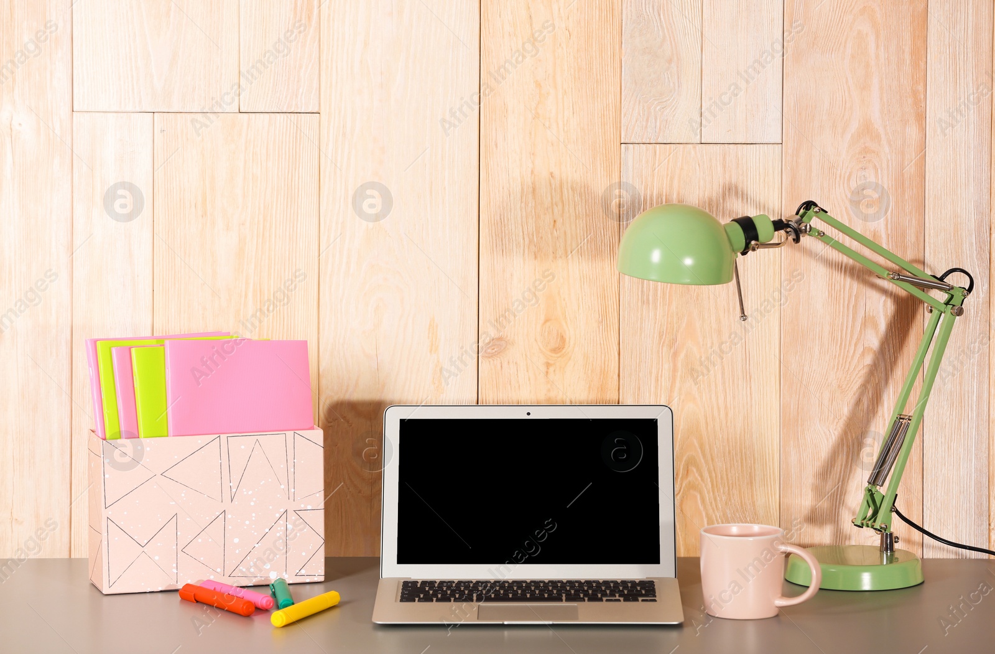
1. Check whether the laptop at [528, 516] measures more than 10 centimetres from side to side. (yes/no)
Yes.
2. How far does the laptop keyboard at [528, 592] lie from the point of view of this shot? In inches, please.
Depth: 45.8 inches.
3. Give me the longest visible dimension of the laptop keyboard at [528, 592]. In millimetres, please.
Approximately 270 millimetres.
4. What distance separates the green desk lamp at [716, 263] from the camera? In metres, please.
It's roughly 1.145 metres from the lens.
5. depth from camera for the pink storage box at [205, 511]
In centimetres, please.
Depth: 118.9 centimetres.
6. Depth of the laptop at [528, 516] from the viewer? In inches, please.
It's roughly 48.4 inches from the lens.
